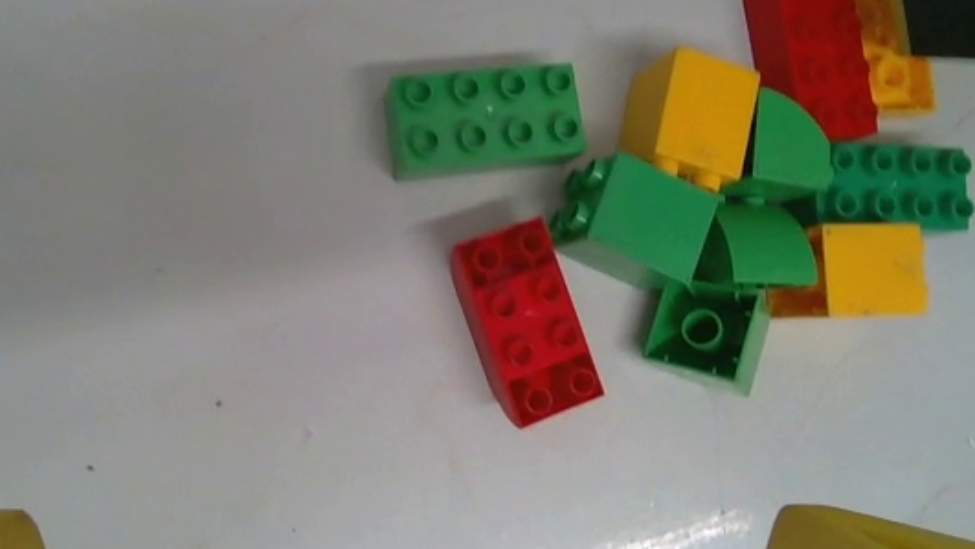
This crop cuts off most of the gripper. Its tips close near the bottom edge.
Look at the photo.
- find the forward offset of the green brick seen at (487, 118) from the fingertips along the gripper's pointing direction
Reply in plain English.
- Close to 16.7 centimetres.
- find the forward offset of the yellow brick seen at (691, 103) from the fingertips along the gripper's pointing direction
Reply in plain English.
- Close to 16.9 centimetres.
- Relative to where the hand is now, is the yellow brick seen at (691, 103) left or right? Reply in plain English.
- For the yellow brick seen at (691, 103), it's right.
- sideways move needed to align with the green brick seen at (487, 118)? Reply in plain English.
- Approximately 2.9 centimetres to the right.
